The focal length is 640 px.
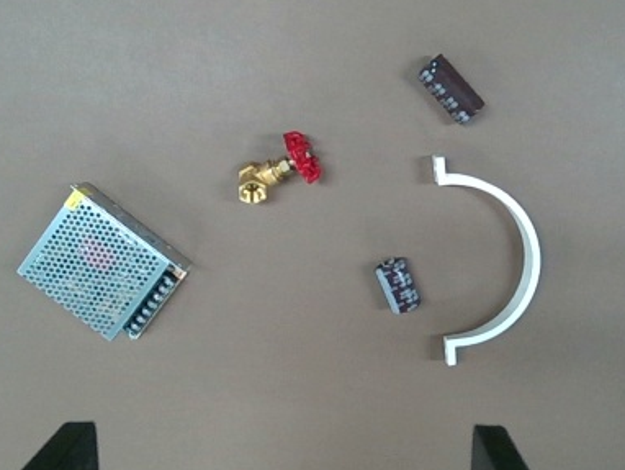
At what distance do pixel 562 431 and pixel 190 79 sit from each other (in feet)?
1.643

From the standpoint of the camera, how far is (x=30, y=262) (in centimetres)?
59.2

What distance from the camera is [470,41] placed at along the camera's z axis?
22.67 inches

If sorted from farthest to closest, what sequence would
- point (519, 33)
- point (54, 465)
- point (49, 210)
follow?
point (49, 210)
point (519, 33)
point (54, 465)

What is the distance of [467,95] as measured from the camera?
56.0 cm

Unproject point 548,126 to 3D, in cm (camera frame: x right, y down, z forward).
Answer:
(22.1, -10.1, 58.5)

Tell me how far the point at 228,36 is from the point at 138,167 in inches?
5.91

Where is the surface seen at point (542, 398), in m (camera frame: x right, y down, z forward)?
(0.228, 0.162, 0.628)

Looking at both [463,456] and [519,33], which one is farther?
[463,456]

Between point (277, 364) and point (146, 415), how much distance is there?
5.67 inches

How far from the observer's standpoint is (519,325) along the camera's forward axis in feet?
2.023

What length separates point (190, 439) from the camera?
2.129 feet

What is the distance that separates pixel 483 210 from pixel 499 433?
0.476 meters

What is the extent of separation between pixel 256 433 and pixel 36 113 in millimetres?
378

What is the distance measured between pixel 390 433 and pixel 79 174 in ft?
1.304

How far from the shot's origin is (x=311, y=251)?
613mm

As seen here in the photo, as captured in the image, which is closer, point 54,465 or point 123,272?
point 54,465

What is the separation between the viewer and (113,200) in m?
0.613

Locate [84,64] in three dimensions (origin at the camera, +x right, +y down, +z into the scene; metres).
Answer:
(-0.214, -0.160, 0.593)

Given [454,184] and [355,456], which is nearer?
[454,184]

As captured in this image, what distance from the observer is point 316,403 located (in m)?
0.638

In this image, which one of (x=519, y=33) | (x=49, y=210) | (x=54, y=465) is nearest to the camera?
(x=54, y=465)

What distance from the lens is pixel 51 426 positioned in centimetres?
65.2
